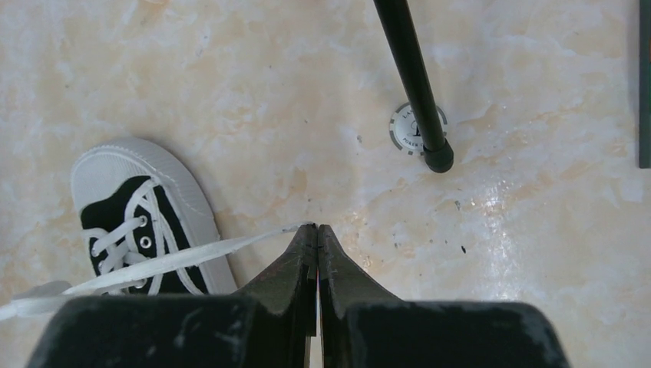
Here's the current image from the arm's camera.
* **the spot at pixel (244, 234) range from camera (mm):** 272
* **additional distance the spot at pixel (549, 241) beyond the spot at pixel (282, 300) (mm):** 150
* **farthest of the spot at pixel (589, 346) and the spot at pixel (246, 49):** spot at pixel (246, 49)
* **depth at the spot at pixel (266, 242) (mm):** 267
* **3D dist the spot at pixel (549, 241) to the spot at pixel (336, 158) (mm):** 157
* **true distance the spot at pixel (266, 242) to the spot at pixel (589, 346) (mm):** 235
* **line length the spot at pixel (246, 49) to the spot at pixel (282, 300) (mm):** 249
